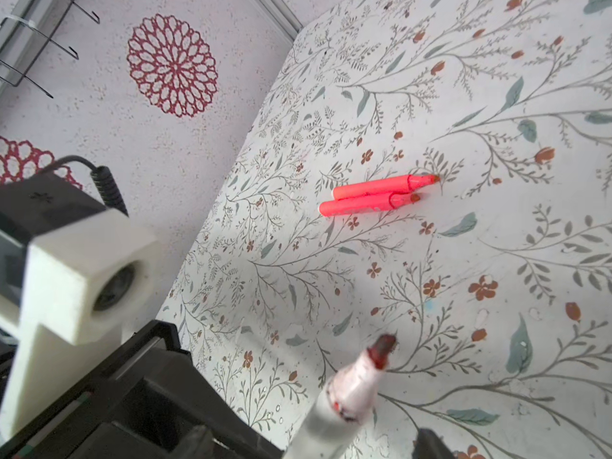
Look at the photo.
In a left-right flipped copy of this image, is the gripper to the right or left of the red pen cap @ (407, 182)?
right
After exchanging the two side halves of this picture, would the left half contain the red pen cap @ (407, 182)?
yes
